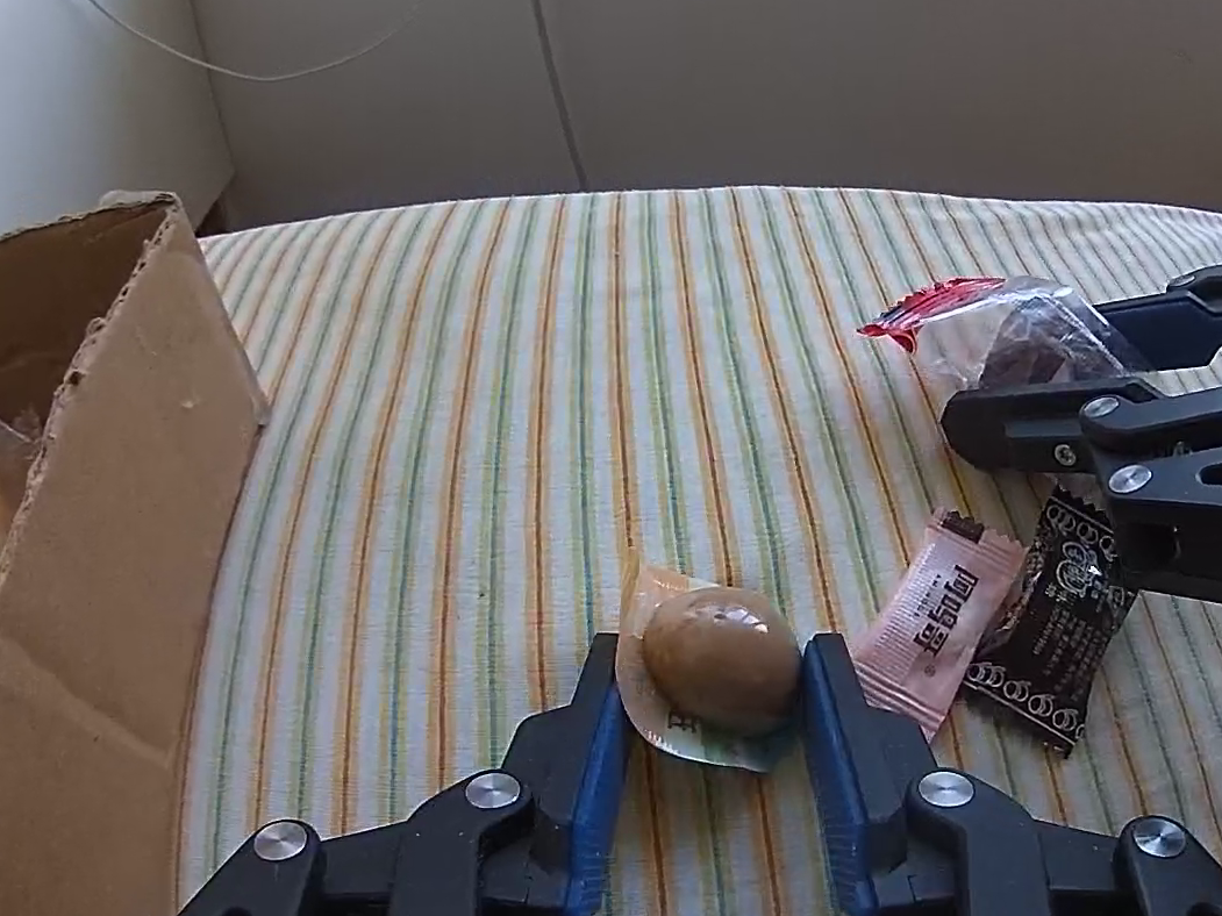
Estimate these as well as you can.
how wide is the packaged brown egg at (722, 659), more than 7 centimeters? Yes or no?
No.
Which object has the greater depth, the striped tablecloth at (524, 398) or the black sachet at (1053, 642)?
The striped tablecloth.
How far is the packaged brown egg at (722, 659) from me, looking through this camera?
About 10.8 centimeters.
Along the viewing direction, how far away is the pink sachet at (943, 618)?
About 13.3 centimeters.
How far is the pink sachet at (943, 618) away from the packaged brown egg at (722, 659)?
About 5.0 centimeters.
